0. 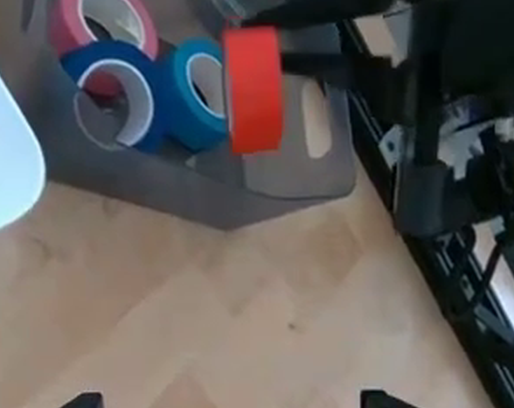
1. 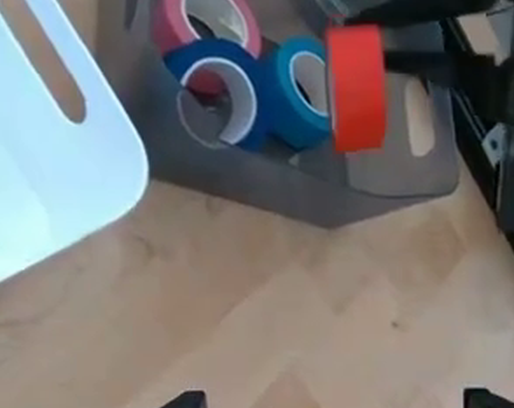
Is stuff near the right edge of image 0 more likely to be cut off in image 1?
Yes

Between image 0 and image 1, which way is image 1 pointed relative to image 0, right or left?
Left

